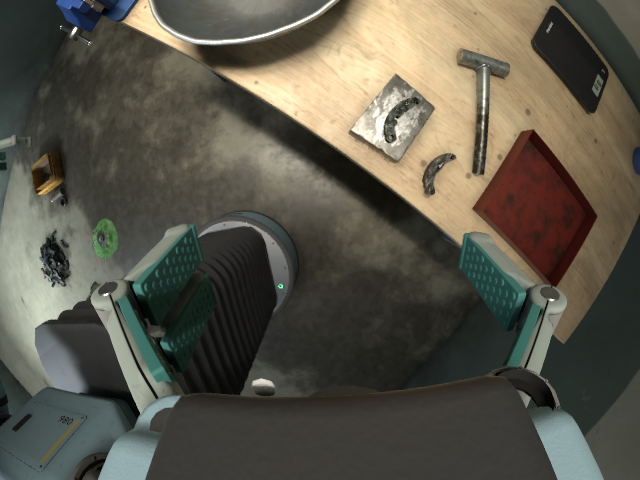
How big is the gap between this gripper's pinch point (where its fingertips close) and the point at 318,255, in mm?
1313

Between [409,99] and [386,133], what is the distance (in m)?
0.07

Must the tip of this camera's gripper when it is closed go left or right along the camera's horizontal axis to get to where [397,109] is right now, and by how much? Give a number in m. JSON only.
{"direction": "right", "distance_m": 0.109}

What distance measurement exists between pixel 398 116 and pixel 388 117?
16 millimetres

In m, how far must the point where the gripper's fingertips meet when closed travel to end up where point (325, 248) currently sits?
1.30

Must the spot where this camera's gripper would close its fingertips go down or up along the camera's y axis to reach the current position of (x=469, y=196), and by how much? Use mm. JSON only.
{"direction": "up", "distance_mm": 86}

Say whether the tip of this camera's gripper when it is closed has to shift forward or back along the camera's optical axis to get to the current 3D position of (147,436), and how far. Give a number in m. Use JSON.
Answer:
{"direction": "back", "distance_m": 0.097}

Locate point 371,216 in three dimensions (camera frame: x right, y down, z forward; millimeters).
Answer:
(245, -112, 1397)

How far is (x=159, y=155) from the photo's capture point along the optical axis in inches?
53.34

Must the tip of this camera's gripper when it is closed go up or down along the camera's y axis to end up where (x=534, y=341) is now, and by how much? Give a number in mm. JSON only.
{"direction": "down", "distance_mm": 20}

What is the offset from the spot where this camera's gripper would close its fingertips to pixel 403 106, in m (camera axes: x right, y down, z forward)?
(0.118, -0.207, 0.269)

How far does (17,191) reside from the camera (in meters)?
1.41

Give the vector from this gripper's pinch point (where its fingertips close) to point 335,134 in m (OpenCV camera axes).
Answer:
(0.019, -0.182, 0.336)

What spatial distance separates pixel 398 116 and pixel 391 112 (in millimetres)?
12

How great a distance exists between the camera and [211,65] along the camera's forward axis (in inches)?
17.51

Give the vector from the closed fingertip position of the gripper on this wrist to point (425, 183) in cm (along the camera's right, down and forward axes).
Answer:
(16.9, -10.2, 33.5)

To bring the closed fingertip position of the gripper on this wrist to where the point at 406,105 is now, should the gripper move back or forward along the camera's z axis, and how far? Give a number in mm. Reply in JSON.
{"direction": "forward", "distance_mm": 269}

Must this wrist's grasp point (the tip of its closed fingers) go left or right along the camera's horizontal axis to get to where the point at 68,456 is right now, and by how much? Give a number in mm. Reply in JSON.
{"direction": "left", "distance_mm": 305}

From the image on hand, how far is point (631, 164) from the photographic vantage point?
0.44m

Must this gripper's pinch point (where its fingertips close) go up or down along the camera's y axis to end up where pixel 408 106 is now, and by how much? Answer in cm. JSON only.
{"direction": "up", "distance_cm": 20.8}
